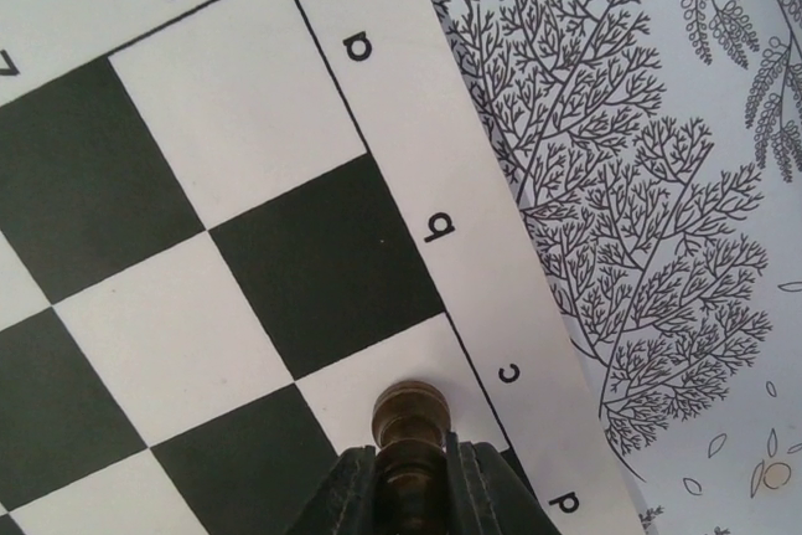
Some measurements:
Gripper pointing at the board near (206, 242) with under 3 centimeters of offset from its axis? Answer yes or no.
No
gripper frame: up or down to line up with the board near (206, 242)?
Up
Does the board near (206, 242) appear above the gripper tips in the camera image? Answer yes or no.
Yes
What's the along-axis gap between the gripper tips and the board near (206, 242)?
About 2.9 centimeters
